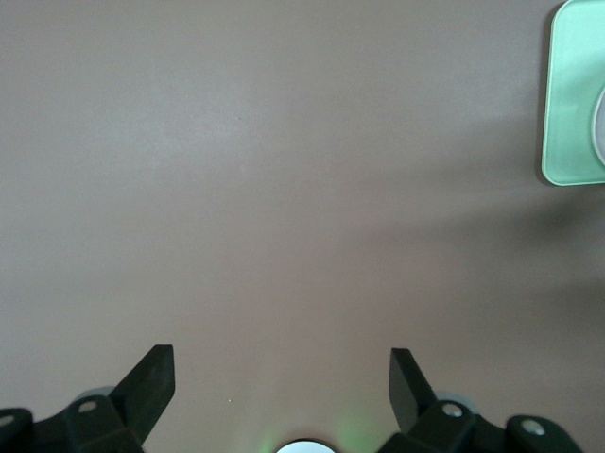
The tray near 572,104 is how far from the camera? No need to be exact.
55cm.
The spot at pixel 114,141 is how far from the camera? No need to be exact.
59cm.
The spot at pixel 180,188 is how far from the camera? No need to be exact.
60cm.
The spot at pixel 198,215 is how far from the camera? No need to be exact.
61cm.
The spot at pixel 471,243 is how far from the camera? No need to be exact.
60cm.
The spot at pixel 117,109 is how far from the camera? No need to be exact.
57cm.
